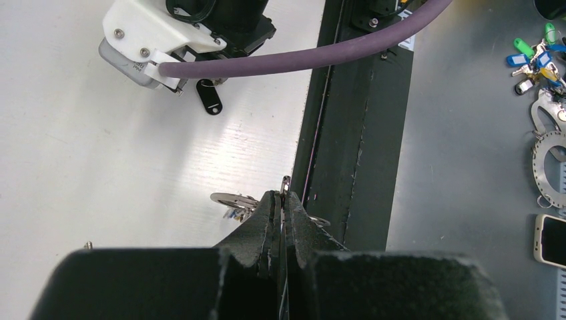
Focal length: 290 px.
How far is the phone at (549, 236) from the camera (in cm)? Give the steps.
Actual size ≈ 7.8 cm
Opposite edges: (549, 215), (549, 264)
Size in pixels = 264 - 215 = 49 px
Distance = focal length × actual size / size in pixels = 290 × 7.8 / 49 = 46.2 cm
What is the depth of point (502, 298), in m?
0.44
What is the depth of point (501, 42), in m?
0.52
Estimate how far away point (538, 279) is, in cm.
46.5
